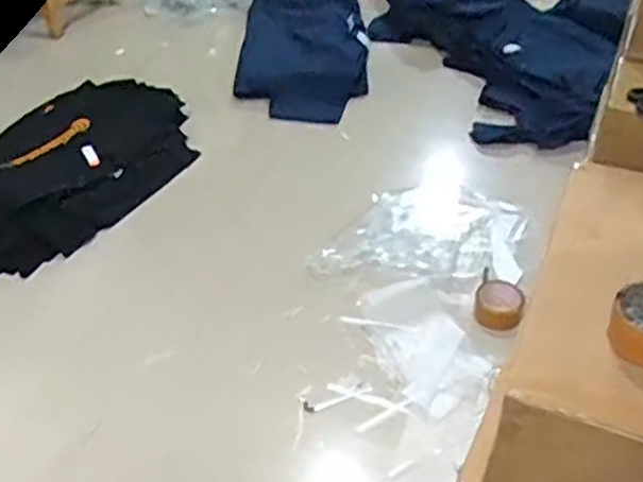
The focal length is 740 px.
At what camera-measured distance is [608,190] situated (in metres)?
0.92

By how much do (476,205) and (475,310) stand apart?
337 millimetres

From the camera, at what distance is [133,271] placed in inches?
69.64

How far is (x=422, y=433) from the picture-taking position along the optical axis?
131.3 cm

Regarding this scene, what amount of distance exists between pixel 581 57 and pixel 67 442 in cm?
160.6

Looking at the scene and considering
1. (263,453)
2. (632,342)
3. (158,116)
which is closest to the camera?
(632,342)

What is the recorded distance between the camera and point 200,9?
2.57m

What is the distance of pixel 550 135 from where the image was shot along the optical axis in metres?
2.12

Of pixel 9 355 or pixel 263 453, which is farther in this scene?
pixel 9 355

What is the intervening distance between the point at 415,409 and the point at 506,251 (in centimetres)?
51.8

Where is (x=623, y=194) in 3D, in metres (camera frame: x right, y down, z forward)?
(0.371, -0.057, 0.922)

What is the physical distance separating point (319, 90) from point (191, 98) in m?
0.38

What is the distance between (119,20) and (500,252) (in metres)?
1.61

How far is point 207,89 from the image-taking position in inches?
88.42

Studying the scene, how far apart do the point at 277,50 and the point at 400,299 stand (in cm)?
97.3

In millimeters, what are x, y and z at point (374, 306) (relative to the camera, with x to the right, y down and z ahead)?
(116, 143, 1619)

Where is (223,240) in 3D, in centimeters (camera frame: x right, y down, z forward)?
(-25.8, -0.1, 194.9)

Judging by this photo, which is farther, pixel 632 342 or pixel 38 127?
pixel 38 127

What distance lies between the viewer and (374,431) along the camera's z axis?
1.32 m

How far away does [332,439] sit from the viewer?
4.357ft

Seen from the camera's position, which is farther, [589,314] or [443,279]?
[443,279]

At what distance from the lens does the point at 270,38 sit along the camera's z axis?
2225mm

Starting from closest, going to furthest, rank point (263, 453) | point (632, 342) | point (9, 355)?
point (632, 342), point (263, 453), point (9, 355)
